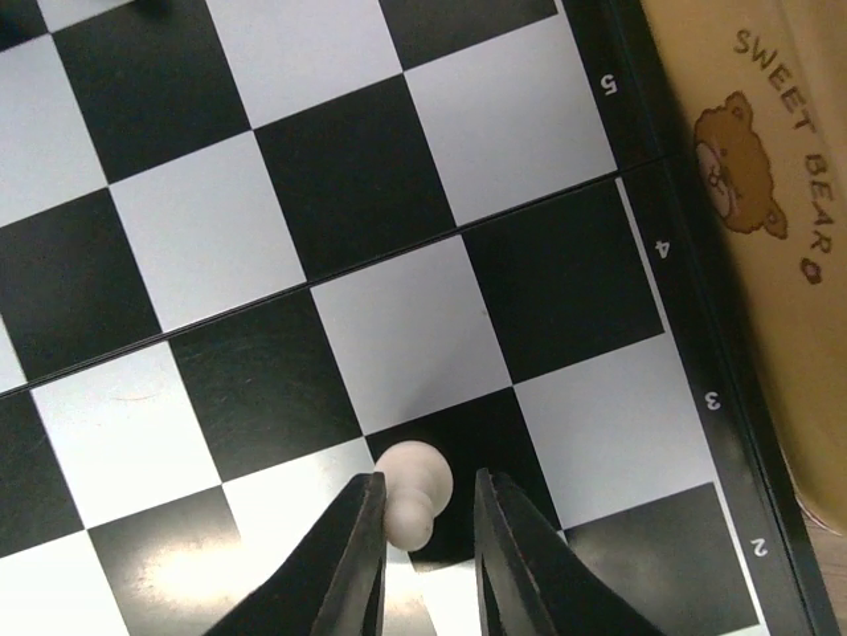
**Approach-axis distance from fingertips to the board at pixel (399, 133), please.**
Estimated 1.4 in.

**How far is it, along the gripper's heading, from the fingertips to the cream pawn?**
Estimated 0.2 in.

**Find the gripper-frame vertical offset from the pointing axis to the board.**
Jog 2.4 in up.

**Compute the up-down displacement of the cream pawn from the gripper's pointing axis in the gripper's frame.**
About 0.2 in up.

